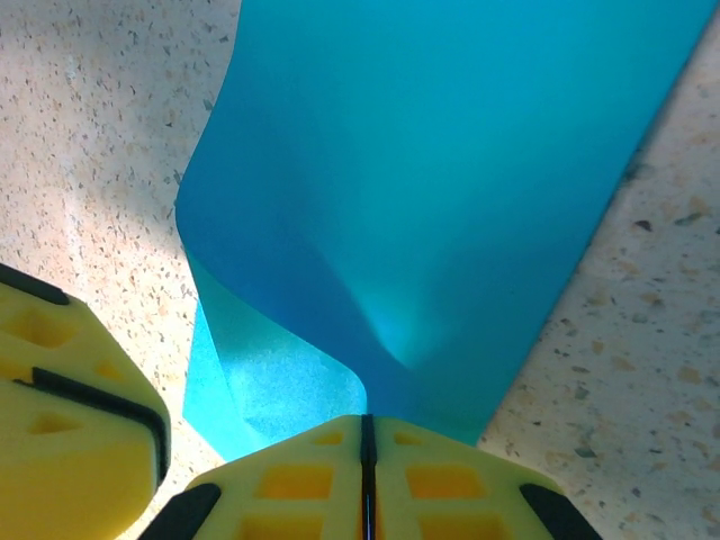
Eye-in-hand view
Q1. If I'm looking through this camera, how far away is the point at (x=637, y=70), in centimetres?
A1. 6.5 cm

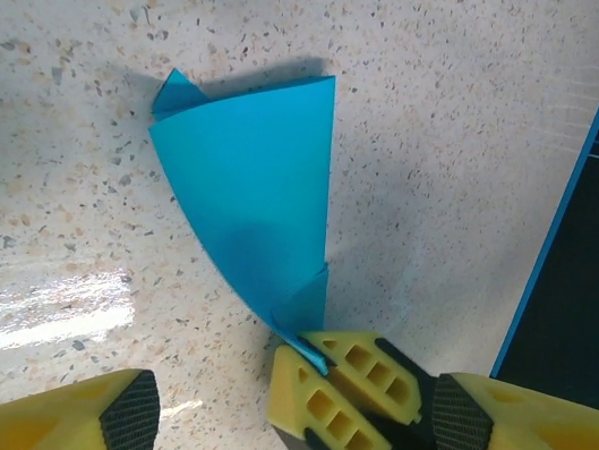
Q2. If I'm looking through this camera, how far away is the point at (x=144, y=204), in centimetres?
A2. 14.5 cm

